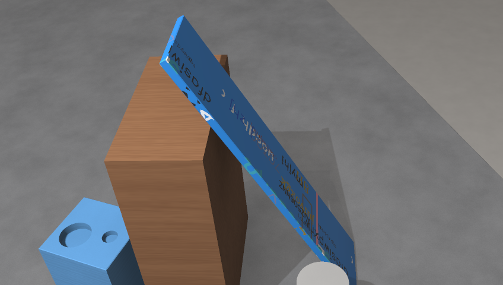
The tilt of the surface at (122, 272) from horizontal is 90 deg.
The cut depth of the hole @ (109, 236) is 0.5 cm.
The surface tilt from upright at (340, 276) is 90 deg.
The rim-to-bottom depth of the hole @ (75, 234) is 0.7 cm.
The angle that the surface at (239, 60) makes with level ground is 0 deg.
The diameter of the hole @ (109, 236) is 1.2 cm.
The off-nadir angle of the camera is 51 deg.
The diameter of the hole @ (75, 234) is 2.5 cm.
